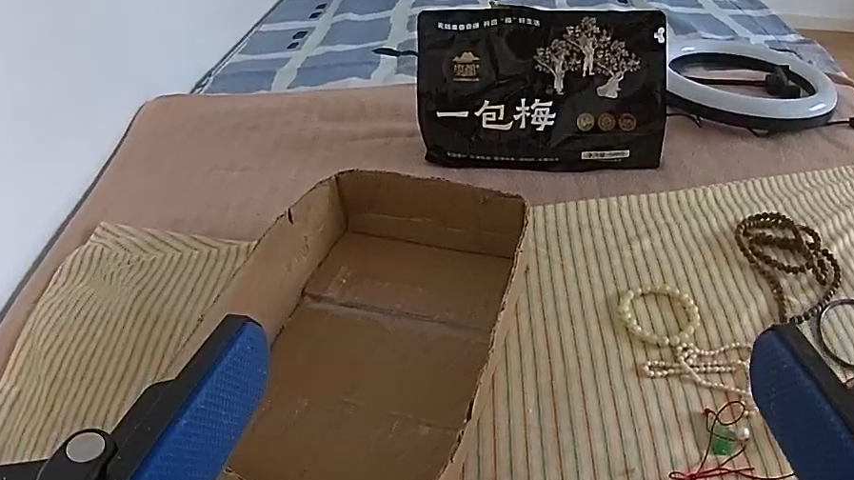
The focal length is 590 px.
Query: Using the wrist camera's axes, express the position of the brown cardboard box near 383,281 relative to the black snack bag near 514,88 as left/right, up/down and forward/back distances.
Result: left by 10.1 cm, down by 15.9 cm, back by 11.9 cm
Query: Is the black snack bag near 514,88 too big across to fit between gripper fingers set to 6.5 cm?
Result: yes
